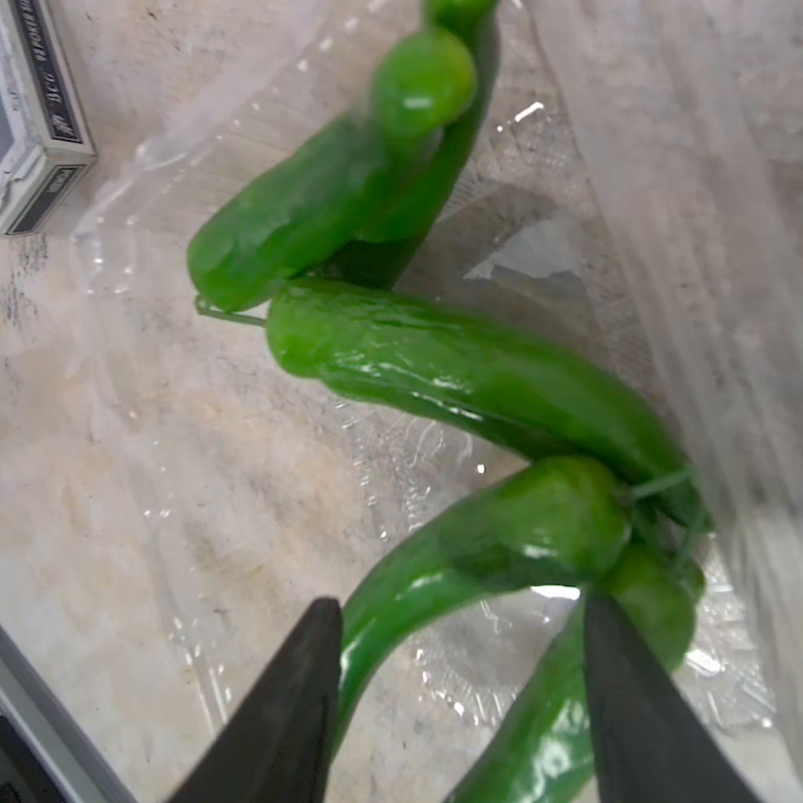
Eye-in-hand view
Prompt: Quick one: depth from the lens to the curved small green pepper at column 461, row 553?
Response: Around 10.4cm

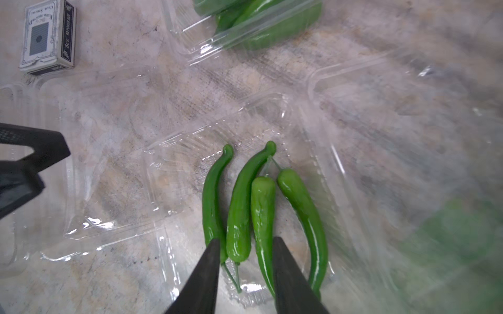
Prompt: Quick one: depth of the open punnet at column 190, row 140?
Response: Around 19.5cm

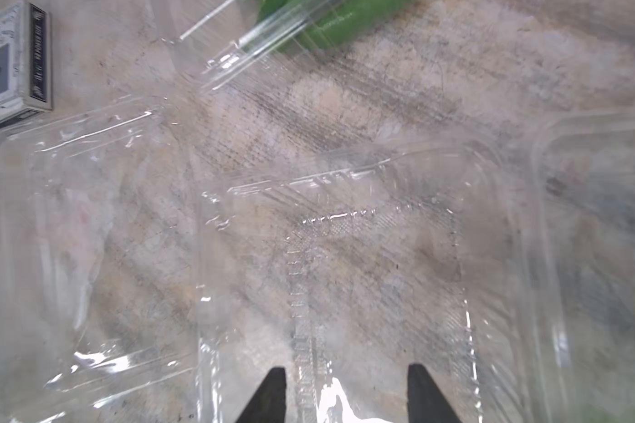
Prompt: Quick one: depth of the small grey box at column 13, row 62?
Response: Around 25.5cm

